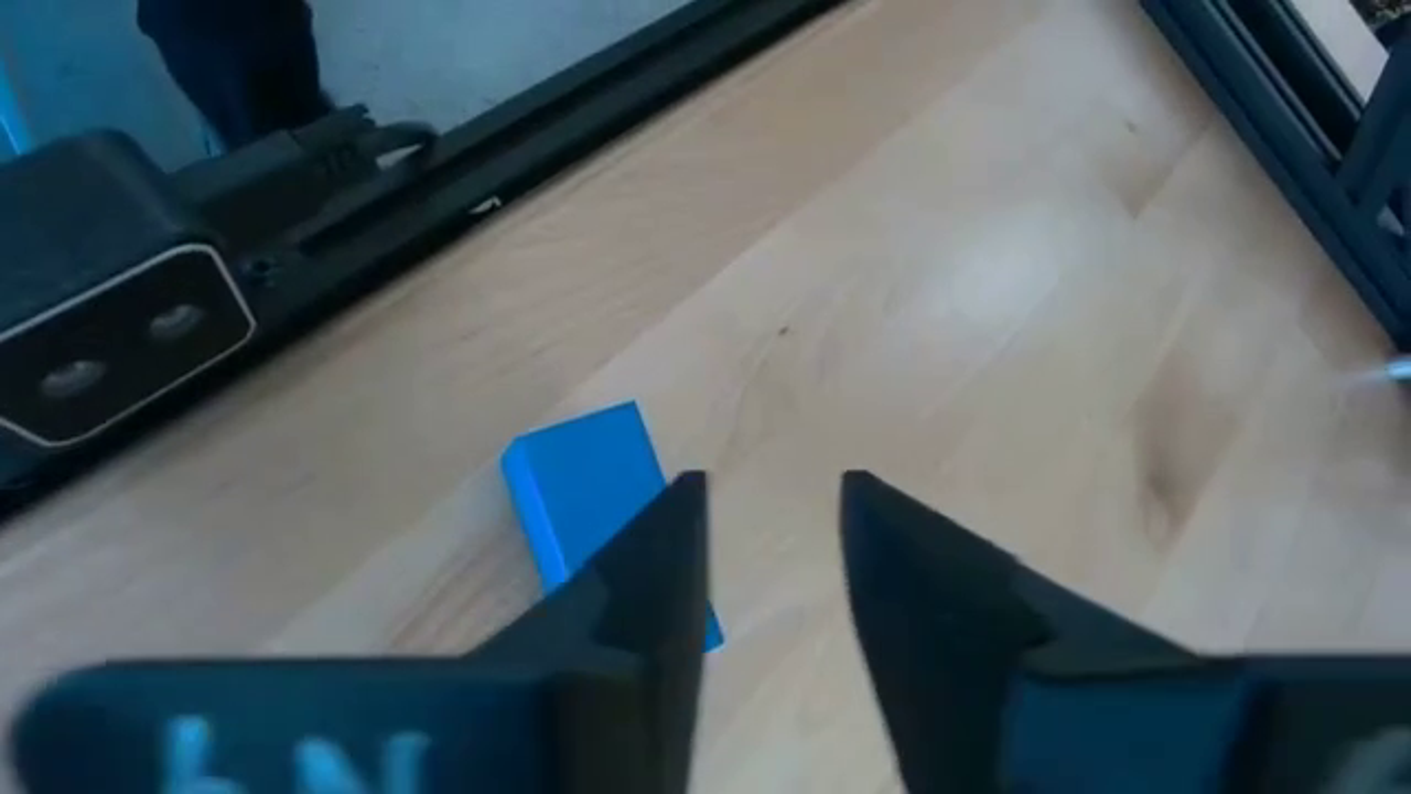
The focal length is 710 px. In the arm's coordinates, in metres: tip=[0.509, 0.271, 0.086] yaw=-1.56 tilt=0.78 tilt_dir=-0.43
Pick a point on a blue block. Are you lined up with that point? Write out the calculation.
Blue block: at (580, 466)
Where the gripper would land if lowered straight down: (616, 564)
Gap right in the image ≈ -0.018 m
Gap up in the image ≈ 0.018 m
Image right, in the arm's axes = (cos(yaw), sin(yaw)) = (cos(-1.56), sin(-1.56)) = (0.011, -1.000)
Image up, in the arm's axes = (-sin(yaw), cos(yaw)) = (1.000, 0.011)
Move = gap right × image right + gap up × image up = -0.018 × (0.011, -1.000) + 0.018 × (1.000, 0.011) = (0.018, 0.018) m
New position = tip + move = (0.509, 0.271) + (0.018, 0.018) = (0.527, 0.289) m
Length of the move = √(0.018² + 0.018²) = 0.025 m
Lined up (within 0.02 m)? 0.025 ≥ 0.02, so no
